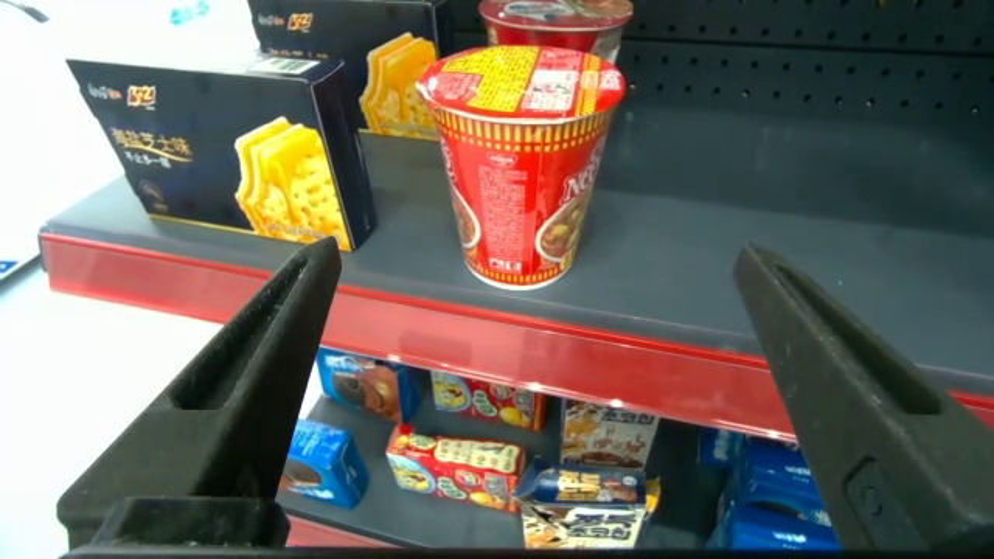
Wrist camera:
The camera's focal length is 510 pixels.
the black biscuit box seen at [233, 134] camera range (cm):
27.3
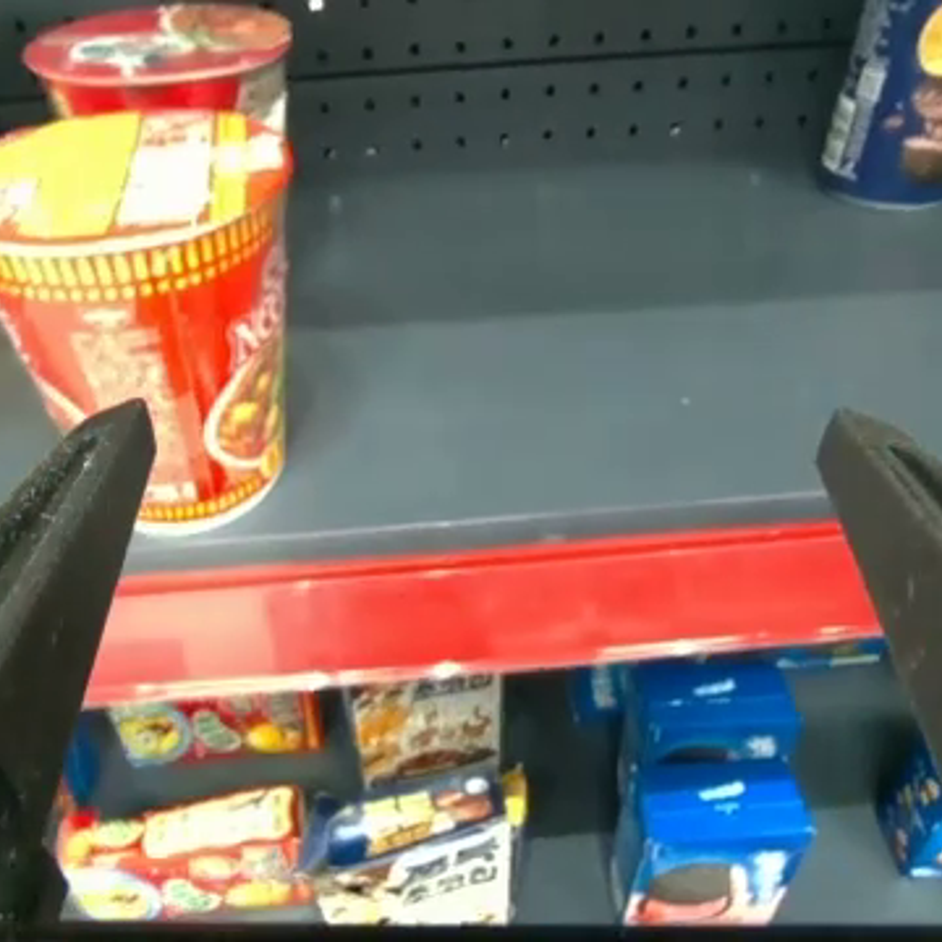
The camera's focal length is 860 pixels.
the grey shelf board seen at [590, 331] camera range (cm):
34.4
